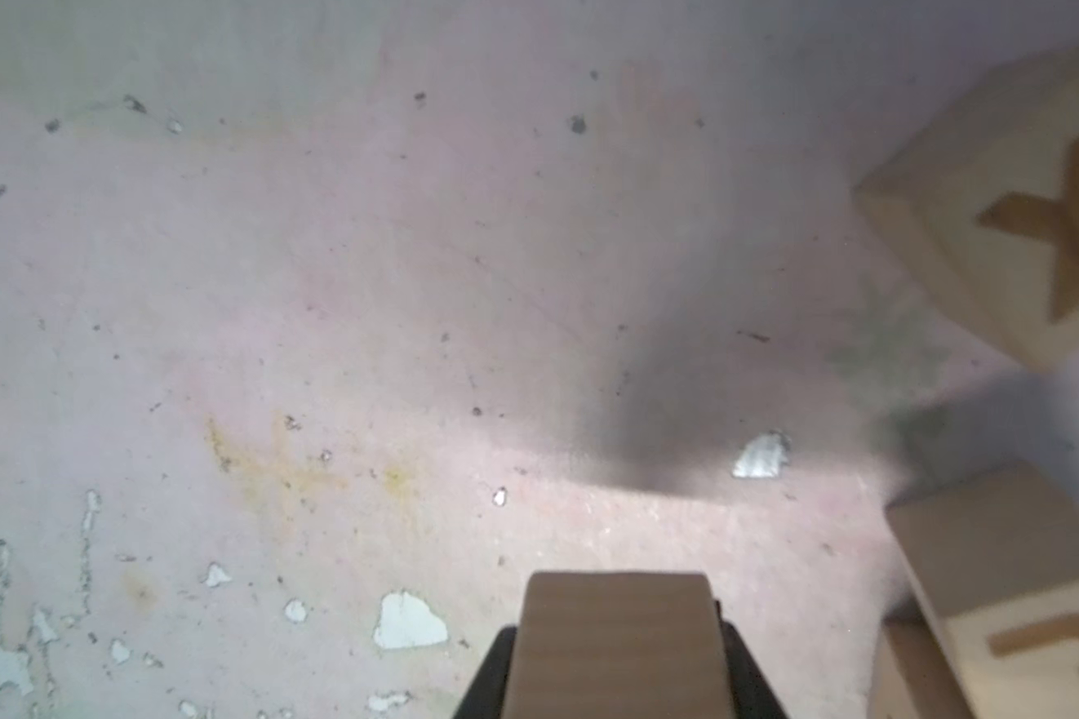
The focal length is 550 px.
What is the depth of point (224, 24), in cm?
10.8
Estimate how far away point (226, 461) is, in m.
0.14
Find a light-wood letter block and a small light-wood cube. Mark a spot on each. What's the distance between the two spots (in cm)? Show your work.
Light-wood letter block: at (620, 713), depth ≈ 7.0 cm
Small light-wood cube: at (1033, 597), depth ≈ 8.7 cm
Difference across the image ≈ 6.6 cm
Depth difference = 8.7 - 7.0 = 1.7 cm
Total distance = √(difference across the image² + depth difference²) = √(6.6² + 1.7²) = 6.8 cm
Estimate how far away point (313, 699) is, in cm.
15.6
